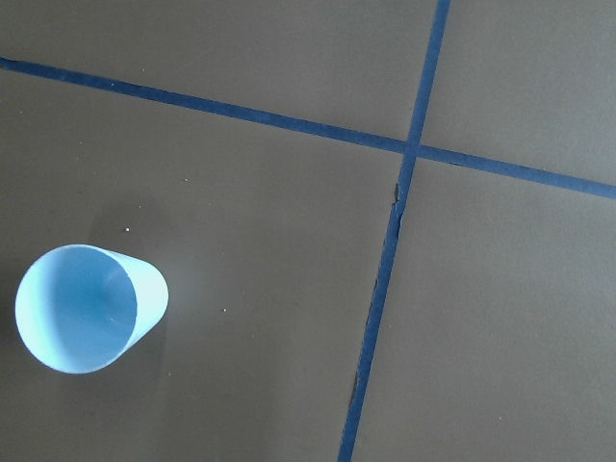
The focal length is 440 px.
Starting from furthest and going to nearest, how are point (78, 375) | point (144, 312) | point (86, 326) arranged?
point (78, 375) > point (86, 326) > point (144, 312)

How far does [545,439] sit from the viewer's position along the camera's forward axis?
1.099 feet

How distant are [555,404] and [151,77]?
1.323 feet

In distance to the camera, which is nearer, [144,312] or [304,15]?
[144,312]

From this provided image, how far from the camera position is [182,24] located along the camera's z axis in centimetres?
35.6

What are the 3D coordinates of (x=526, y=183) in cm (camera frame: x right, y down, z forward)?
(16.7, -3.6, 34.3)

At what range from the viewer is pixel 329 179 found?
348mm

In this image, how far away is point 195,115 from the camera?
1.159 feet

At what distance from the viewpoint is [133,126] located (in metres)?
0.354

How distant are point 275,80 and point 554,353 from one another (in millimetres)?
301

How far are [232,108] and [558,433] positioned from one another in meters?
0.354

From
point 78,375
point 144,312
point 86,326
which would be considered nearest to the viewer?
point 144,312

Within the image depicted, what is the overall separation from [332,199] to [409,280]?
86 mm

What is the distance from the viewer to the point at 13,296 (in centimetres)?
35.2

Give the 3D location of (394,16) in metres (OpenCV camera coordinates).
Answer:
(0.067, -0.168, 0.351)

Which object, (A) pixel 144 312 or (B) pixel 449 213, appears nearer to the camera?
(A) pixel 144 312

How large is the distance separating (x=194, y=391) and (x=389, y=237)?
0.192 m

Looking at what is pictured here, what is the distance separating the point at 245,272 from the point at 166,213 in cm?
7.9

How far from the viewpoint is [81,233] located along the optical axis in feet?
1.156

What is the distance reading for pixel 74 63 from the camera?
1.174 feet

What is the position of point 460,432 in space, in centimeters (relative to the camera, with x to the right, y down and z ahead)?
(11.5, 15.4, 33.7)

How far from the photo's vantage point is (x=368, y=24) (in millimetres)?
352

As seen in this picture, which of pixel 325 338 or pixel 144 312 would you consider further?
pixel 325 338
